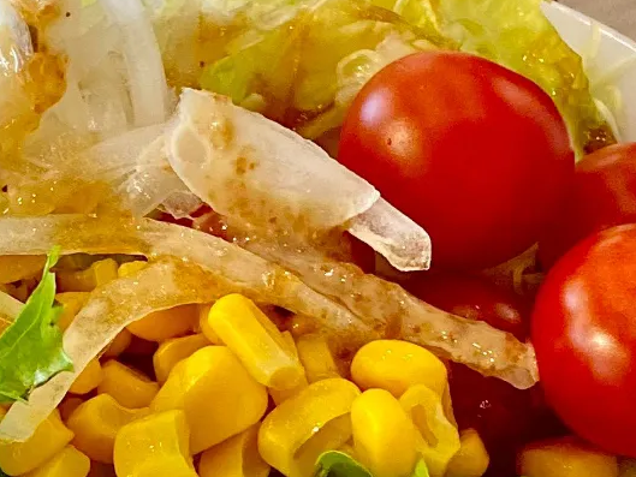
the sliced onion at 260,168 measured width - 0.5 inches.
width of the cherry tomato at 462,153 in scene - 1.1 inches.
